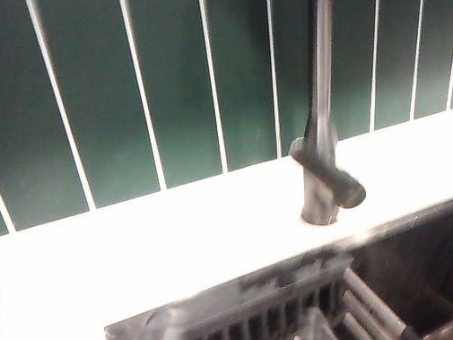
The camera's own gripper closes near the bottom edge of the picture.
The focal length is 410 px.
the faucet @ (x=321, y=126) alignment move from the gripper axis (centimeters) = right 4.9, down 10.3
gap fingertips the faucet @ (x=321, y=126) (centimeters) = 36.7
